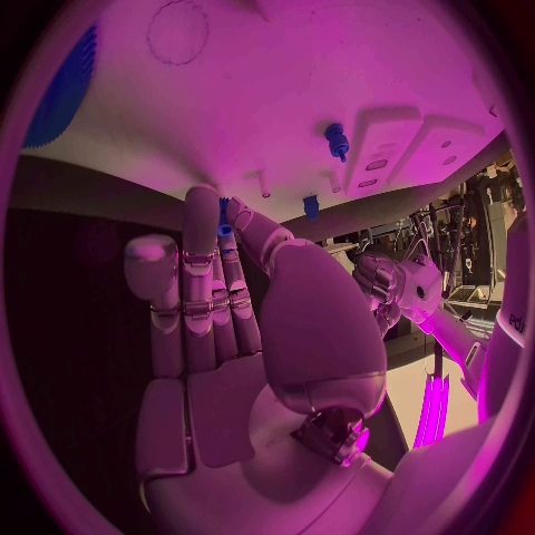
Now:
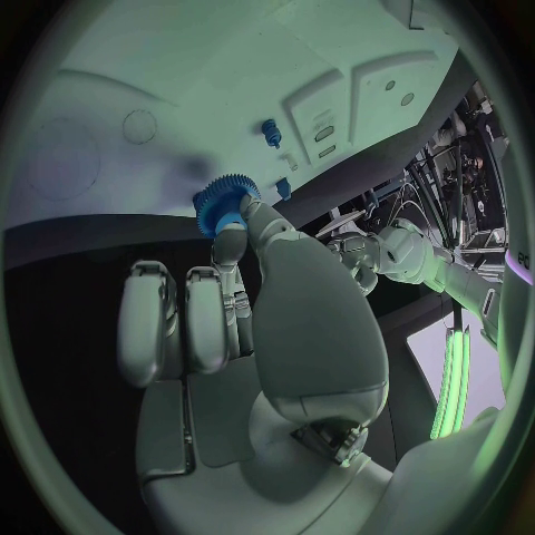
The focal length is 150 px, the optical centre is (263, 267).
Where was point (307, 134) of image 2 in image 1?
[363, 158]
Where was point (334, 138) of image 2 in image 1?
[380, 173]
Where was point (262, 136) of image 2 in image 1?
[324, 140]
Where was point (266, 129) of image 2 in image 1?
[333, 134]
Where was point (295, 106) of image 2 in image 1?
[372, 124]
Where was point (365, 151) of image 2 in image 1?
[390, 192]
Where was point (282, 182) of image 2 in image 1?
[311, 199]
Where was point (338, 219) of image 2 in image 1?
[331, 246]
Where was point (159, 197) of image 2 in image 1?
[166, 169]
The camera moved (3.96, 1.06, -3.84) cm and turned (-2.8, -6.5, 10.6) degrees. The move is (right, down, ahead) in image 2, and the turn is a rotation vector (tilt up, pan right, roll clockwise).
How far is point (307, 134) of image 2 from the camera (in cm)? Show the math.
In image 1: (363, 158)
Lens distortion: too large to triangulate
Estimated depth ≈ 12.8 cm
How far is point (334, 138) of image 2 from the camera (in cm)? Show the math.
In image 1: (380, 173)
Lens distortion: too large to triangulate
Estimated depth ≈ 14.3 cm
